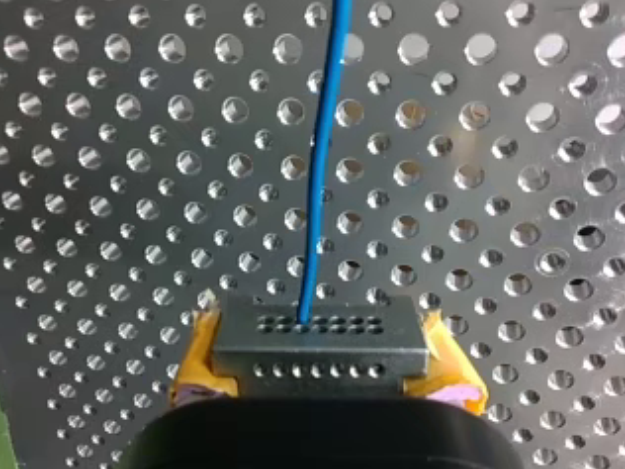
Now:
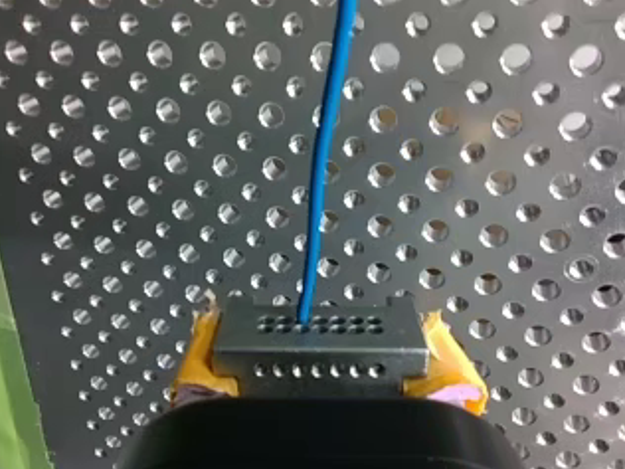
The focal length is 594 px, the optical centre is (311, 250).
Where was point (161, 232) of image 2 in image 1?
[125, 233]
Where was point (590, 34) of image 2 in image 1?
[555, 22]
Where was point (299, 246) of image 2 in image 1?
[268, 245]
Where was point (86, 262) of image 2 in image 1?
[49, 266]
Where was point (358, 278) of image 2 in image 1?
[330, 276]
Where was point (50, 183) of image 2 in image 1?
[9, 184]
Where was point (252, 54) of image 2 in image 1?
[213, 46]
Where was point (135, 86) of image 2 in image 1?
[93, 81]
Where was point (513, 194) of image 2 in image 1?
[482, 188]
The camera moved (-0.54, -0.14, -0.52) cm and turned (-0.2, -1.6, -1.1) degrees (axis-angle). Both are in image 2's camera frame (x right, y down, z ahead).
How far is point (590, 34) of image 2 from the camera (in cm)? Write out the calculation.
In image 1: (555, 22)
Lens distortion: small
Without the rotation = (555, 22) rotated by (0.2, 1.6, 1.1) degrees = (579, 22)
Shift in y = 22 - 34 = -12 px
Pixels from centre = 22 - 250 = -228 px
Depth = (focal length * move down - pixels from centre * move ahead) / shift = (594 * (-0.14) - (-228) * (-0.52)) / (-12) = (-83.16 - 118.56) / (-12) = -201.72 / (-12) = 16.8 cm
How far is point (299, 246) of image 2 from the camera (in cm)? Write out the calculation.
In image 1: (268, 245)
Lens distortion: small
Without the rotation = (268, 245) rotated by (0.2, 1.6, 1.1) degrees = (285, 242)
Shift in x = 285 - 299 = -14 px
Pixels from centre = 285 - 311 = -26 px
Depth = (focal length * move right - pixels from centre * move ahead) / shift = (594 * (-0.54) - (-26) * (-0.52)) / (-14) = (-320.76 - 13.52) / (-14) = -334.28 / (-14) = 23.9 cm
